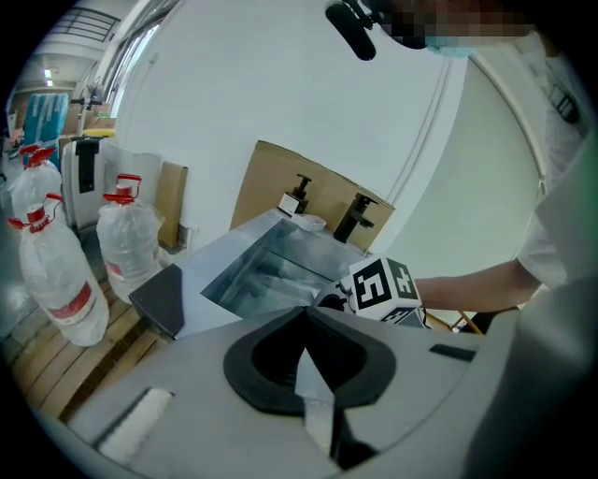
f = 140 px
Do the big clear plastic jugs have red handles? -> Yes, the big clear jugs have red handles.
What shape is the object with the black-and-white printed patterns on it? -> Roughly a cube with cut corners
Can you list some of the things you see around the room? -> Water jugs, pump bottles, a sink, cardboard, a person
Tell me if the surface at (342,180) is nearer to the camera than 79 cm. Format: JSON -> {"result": true}
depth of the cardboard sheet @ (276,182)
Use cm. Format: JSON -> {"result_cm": 53.3}
